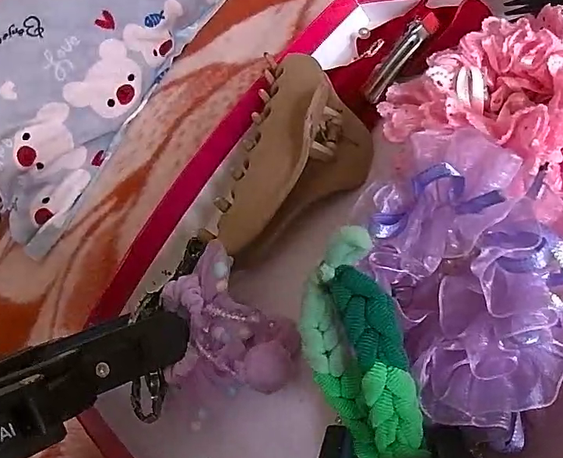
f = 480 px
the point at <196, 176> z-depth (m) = 0.250
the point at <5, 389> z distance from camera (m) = 0.111
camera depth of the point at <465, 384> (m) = 0.093
